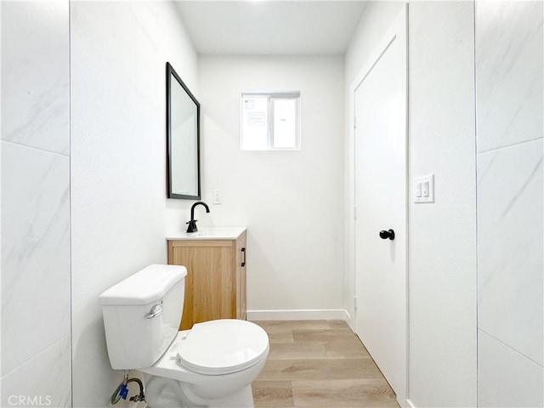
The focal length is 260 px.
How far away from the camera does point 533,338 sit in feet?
2.05

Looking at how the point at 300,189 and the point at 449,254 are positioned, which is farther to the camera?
the point at 300,189

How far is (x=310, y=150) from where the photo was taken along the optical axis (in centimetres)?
253

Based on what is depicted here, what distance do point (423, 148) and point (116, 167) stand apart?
1423mm

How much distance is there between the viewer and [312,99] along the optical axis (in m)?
2.53

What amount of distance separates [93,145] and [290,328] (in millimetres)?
2070

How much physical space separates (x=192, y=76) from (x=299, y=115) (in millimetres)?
1054

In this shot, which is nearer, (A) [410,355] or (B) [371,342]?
(A) [410,355]

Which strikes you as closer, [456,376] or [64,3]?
[64,3]

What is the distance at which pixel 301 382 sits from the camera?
162cm

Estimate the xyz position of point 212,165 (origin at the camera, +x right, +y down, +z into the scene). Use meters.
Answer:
(-0.57, -0.37, 2.50)

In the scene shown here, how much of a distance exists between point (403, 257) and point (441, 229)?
34cm

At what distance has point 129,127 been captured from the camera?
1302 mm

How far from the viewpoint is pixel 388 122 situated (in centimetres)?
158

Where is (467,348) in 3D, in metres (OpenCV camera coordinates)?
(0.71, 0.53, 0.95)

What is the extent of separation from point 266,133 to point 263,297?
5.31ft

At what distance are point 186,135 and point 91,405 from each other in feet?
5.75

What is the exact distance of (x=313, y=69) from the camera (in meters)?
2.53

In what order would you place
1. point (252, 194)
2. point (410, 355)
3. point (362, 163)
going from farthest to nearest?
point (252, 194) > point (362, 163) > point (410, 355)

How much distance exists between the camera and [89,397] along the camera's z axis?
100 cm

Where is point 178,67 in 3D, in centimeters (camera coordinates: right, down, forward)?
(-72, -105, 201)

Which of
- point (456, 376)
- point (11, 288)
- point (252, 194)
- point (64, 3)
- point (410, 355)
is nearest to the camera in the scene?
point (11, 288)

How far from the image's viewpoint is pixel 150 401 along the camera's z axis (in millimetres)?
1143
